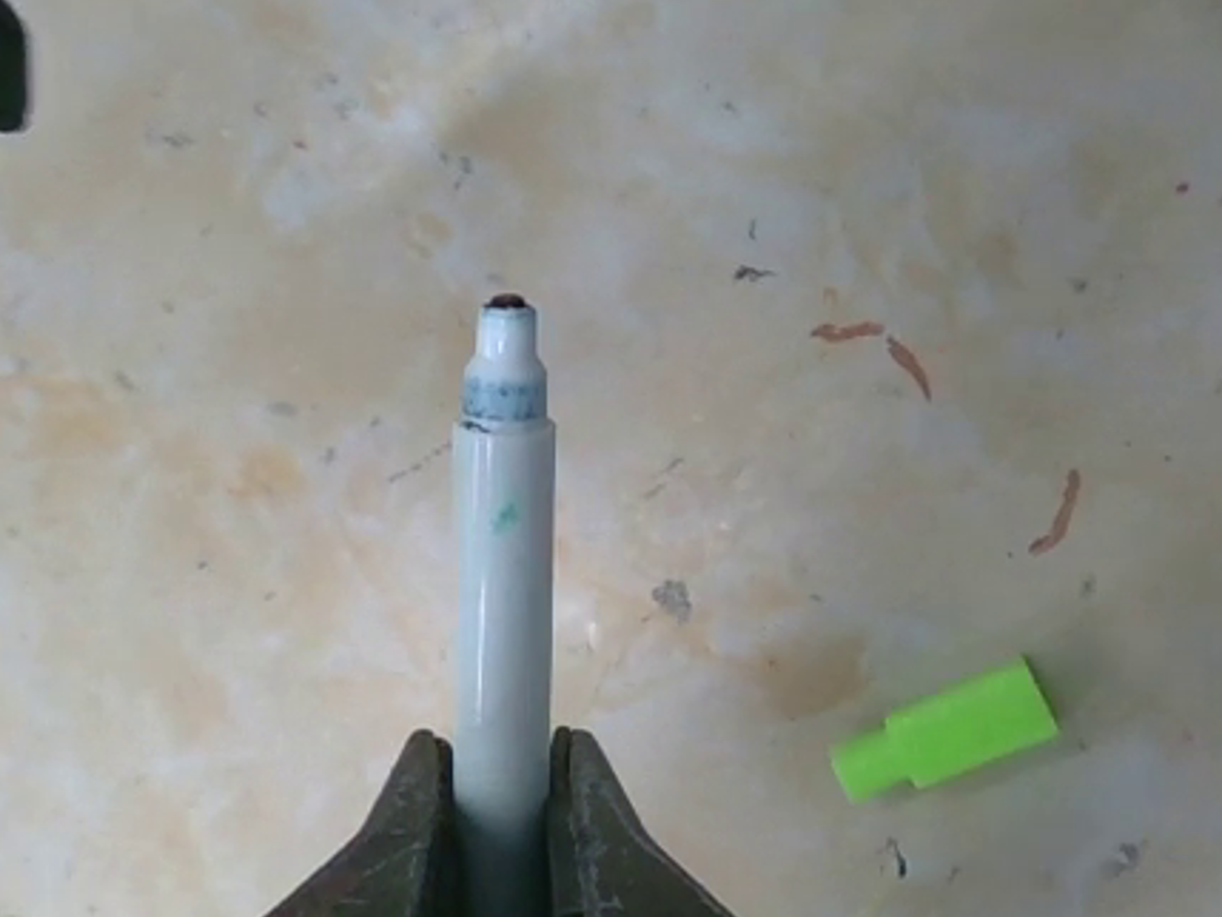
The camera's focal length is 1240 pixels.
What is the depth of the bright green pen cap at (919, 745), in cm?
19.5
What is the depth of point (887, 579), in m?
0.208
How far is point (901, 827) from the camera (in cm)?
20.9
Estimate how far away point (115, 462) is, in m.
0.256
